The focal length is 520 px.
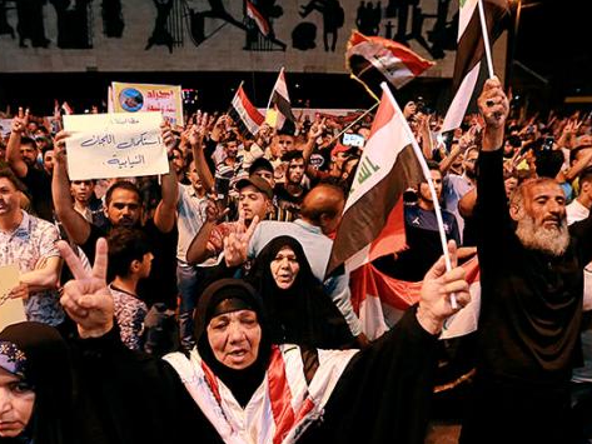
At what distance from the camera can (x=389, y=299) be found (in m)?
4.02

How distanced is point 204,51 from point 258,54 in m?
2.82

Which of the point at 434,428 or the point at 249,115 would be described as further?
the point at 249,115

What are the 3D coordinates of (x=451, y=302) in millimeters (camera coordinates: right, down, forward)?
(554, 287, 1839)

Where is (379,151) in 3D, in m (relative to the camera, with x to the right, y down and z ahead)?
(0.39, -0.32, 2.43)

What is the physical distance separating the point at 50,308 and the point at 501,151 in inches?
107

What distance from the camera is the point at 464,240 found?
4443 millimetres

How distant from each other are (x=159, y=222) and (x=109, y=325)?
252 centimetres

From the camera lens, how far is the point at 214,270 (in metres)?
3.60

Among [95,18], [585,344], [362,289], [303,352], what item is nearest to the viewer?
[303,352]

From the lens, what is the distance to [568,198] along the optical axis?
5736mm

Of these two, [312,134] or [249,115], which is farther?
[249,115]

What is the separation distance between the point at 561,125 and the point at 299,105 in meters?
18.4

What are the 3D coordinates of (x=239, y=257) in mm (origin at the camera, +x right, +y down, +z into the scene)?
(-352, 223, 3290)

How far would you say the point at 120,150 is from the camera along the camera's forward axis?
3.90 m

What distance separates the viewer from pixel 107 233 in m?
4.18

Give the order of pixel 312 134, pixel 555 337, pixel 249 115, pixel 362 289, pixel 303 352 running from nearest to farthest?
1. pixel 303 352
2. pixel 555 337
3. pixel 362 289
4. pixel 312 134
5. pixel 249 115

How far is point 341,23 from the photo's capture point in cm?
2854

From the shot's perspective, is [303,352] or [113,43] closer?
[303,352]

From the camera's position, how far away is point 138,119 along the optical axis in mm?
4007

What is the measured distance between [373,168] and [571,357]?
55.8 inches

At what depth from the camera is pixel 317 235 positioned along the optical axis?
3.59m

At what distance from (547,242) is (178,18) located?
28.3 metres
